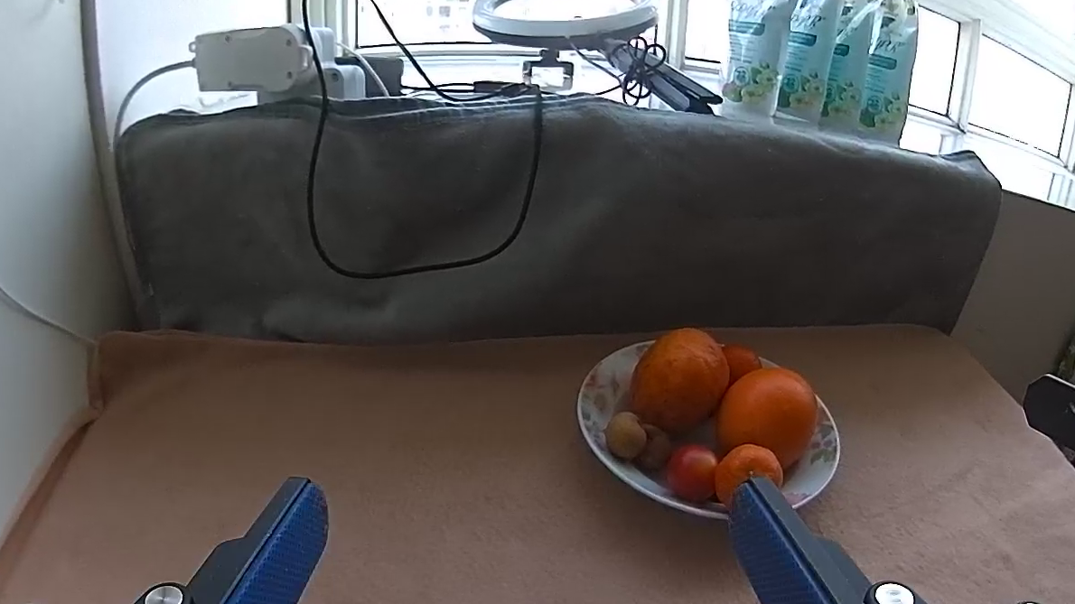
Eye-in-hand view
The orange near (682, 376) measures 5.8 centimetres across.
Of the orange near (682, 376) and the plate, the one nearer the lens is the orange.
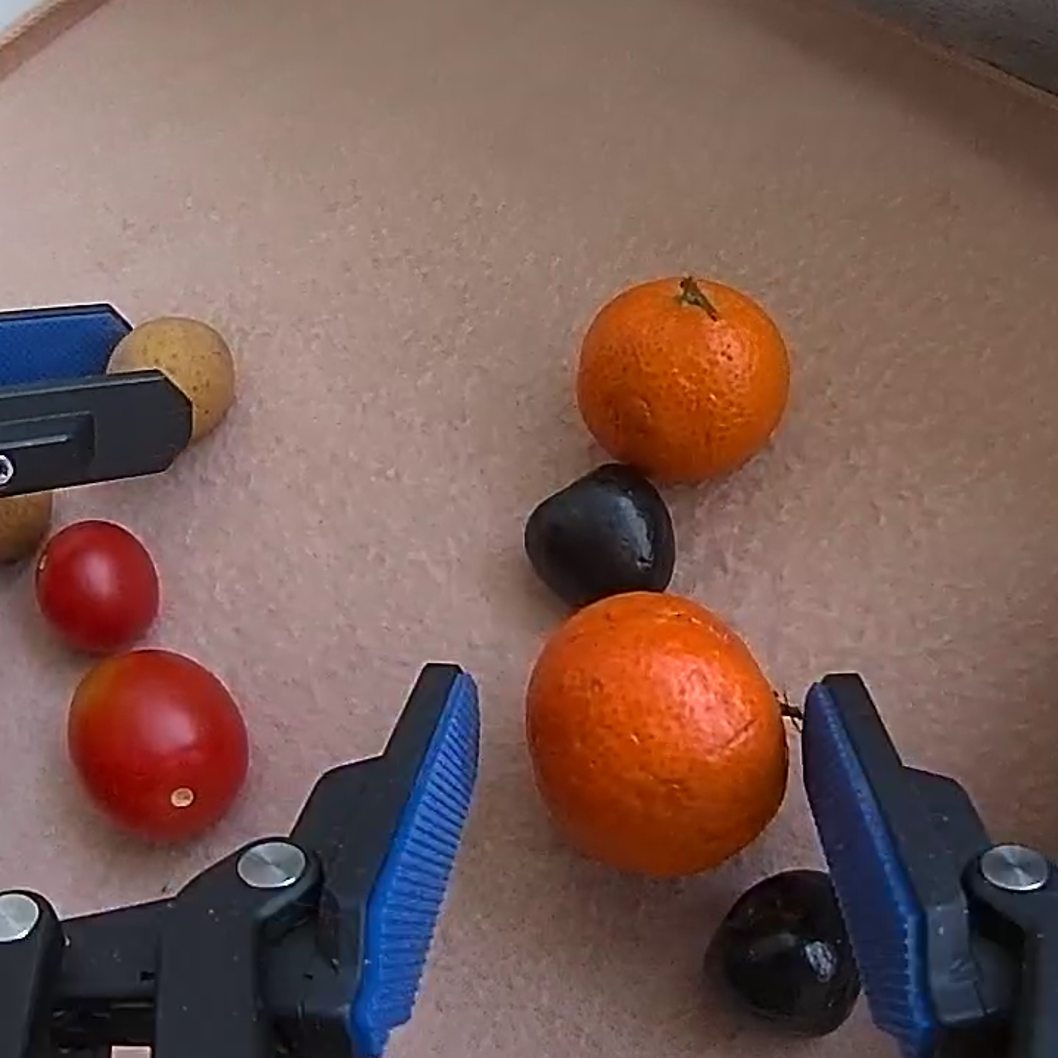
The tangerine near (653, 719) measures 3.3 centimetres across.
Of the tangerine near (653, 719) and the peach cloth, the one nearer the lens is the tangerine.
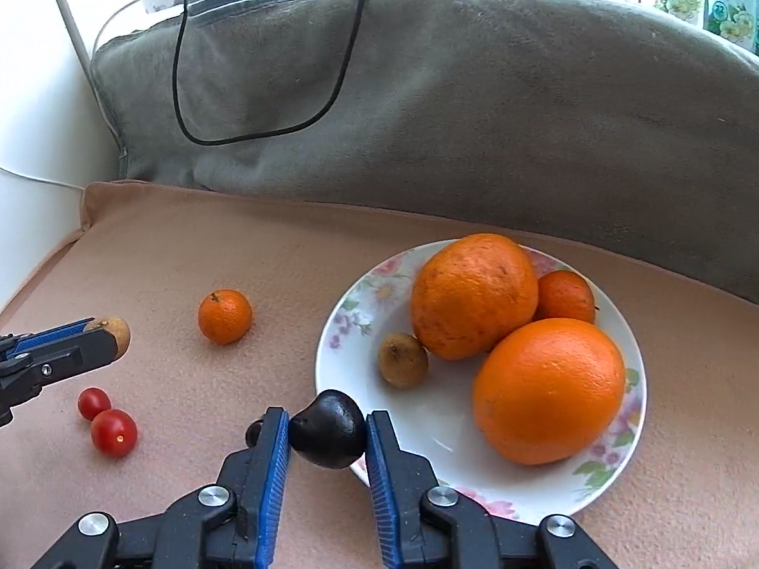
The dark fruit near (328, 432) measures 2.3 centimetres across.
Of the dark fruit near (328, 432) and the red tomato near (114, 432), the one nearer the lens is the dark fruit.
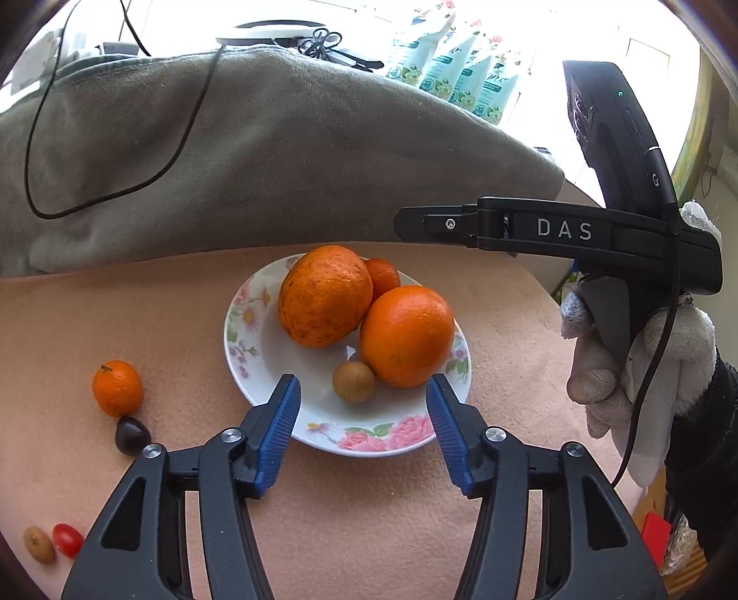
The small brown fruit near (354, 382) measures 2.7 centimetres across.
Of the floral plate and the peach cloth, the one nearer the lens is the peach cloth.
